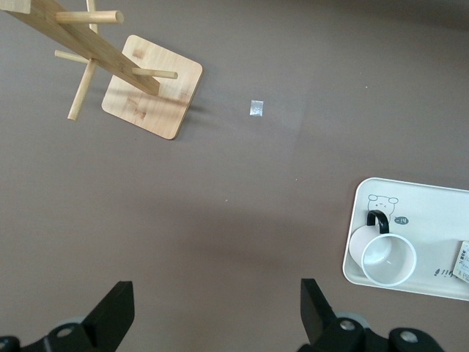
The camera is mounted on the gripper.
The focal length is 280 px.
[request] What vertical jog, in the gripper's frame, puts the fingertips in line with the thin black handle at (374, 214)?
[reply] For the arm to point straight at the thin black handle at (374, 214), its up/down shift in gripper coordinates is 3.3 cm down.
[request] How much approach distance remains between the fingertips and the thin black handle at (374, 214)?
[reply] The thin black handle at (374, 214) is 35.1 cm ahead.
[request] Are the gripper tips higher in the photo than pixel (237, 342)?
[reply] Yes.
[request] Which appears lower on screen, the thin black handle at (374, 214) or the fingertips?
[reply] In the frame, the fingertips appear lower than the thin black handle at (374, 214).
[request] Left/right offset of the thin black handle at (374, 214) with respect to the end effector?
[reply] It's 26.1 cm right.
